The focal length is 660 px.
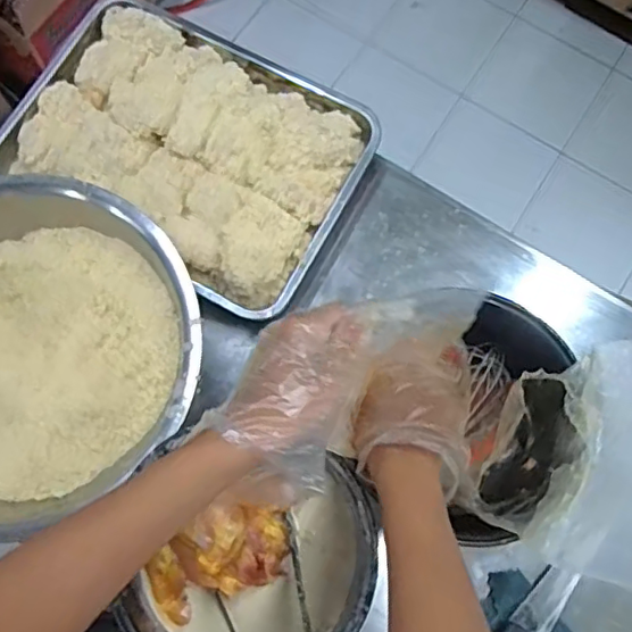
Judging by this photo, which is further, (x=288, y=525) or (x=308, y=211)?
(x=308, y=211)

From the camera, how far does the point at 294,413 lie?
0.423 meters

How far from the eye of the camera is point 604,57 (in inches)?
67.94

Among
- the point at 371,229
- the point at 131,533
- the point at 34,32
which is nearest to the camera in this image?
the point at 131,533

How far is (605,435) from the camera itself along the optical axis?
0.706 metres

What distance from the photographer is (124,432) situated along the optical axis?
2.260 feet

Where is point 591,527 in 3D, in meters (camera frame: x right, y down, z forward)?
(0.287, 0.221, 0.679)

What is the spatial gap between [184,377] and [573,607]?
1.517ft

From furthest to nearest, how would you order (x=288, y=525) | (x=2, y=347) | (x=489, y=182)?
(x=489, y=182), (x=2, y=347), (x=288, y=525)

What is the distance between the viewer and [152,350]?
68.4 cm

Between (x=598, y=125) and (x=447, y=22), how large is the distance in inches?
19.02

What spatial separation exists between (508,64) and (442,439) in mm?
1483

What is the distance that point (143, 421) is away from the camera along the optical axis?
69.5 centimetres

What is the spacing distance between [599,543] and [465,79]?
1.351 metres

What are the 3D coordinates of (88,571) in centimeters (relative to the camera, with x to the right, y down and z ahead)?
(-13.1, 14.6, 37.1)

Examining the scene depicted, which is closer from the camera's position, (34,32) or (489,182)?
(34,32)

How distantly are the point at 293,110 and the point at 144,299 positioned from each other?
26.8 cm

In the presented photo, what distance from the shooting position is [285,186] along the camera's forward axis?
706 mm

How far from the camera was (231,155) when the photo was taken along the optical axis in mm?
722

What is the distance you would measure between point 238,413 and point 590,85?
5.288 feet

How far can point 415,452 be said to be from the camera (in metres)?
0.516

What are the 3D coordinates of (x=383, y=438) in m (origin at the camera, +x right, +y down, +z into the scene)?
(0.055, 0.100, 0.538)

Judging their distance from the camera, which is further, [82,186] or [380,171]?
[380,171]
